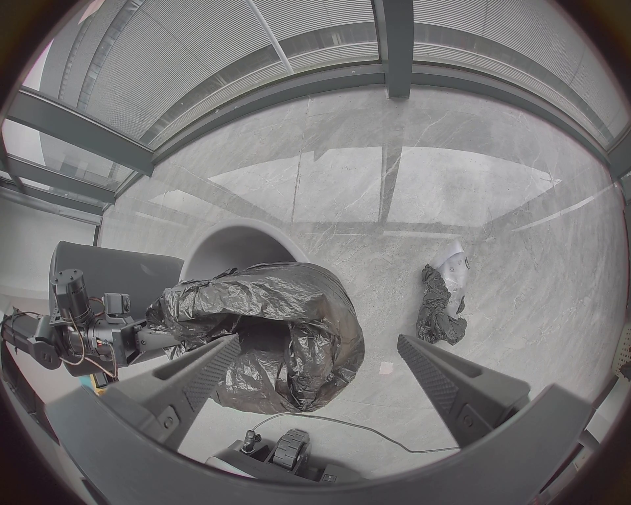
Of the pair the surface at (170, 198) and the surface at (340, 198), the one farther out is the surface at (170, 198).
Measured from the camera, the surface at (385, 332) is 32.6 cm away.
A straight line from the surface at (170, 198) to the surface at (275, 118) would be 60.0 cm long.
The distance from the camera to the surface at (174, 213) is 59.2 cm.
